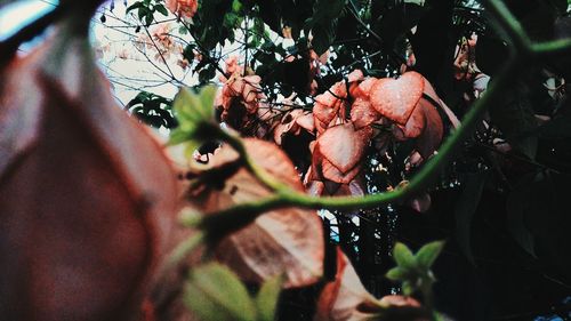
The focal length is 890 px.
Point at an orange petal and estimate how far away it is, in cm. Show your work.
Pixel: (397, 96)
Edge pixels: (376, 109), (423, 80)
Size in pixels = √((423 - 376)² + (109 - 80)²) = 55 px
Actual size ≈ 5.8 cm
Distance = focal length · actual size / size in pixels = 890 · 5.8 / 55 = 93.9 cm
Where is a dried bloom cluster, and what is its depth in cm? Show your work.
Pixel: (358, 129)
Edge pixels: (305, 177), (432, 88)
Size in pixels = √((432 - 305)² + (177 - 88)²) = 155 px
Actual size ≈ 17.6 cm
Distance = focal length · actual size / size in pixels = 890 · 17.6 / 155 = 101.1 cm
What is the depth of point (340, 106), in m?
1.209
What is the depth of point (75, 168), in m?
0.460
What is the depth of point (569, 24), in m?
0.942
